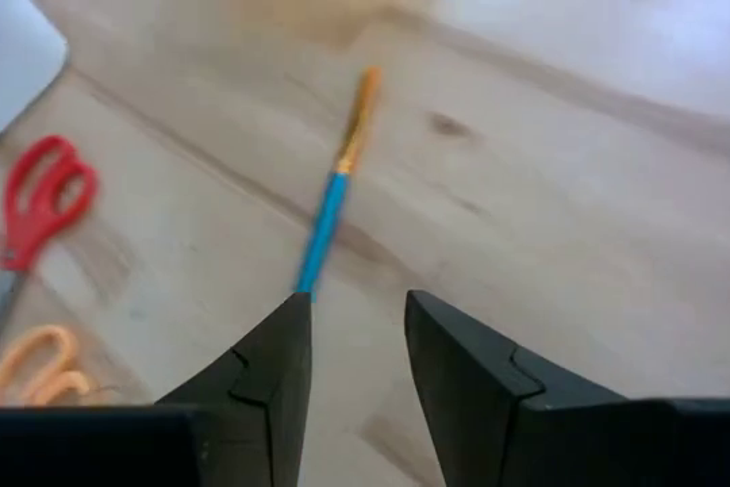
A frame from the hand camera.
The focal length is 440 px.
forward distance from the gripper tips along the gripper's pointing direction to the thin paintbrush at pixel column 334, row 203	3.7 inches
